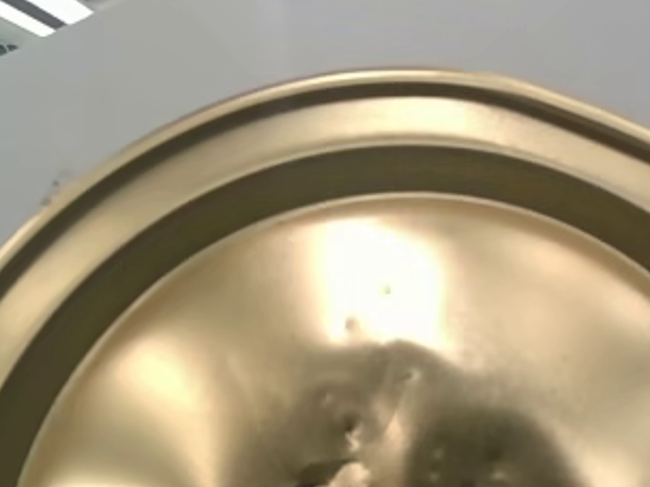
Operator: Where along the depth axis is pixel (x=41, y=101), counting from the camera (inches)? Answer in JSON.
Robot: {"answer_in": 16.1}
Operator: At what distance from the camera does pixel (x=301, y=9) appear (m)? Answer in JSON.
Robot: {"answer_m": 0.381}
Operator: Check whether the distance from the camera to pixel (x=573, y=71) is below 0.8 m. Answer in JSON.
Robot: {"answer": true}
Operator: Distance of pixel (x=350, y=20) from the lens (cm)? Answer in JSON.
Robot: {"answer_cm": 37.7}
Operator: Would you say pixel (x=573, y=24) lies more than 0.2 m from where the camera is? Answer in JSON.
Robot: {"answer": true}
